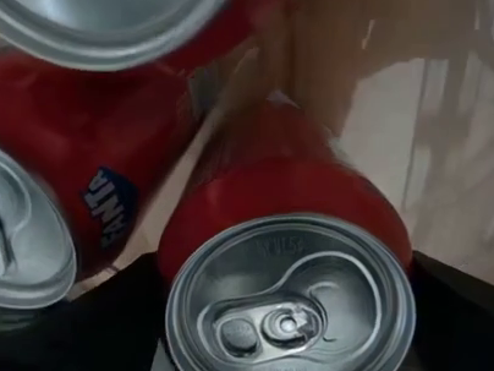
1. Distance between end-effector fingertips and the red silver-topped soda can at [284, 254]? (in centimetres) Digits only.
3.2
